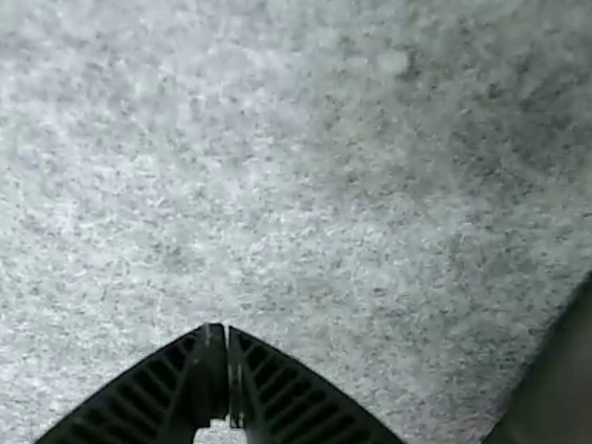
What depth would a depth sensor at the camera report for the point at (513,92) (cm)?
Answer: 12.9
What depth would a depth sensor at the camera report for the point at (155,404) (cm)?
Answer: 10.3
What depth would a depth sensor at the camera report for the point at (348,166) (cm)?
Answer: 13.7
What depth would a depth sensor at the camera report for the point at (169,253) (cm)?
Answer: 14.8
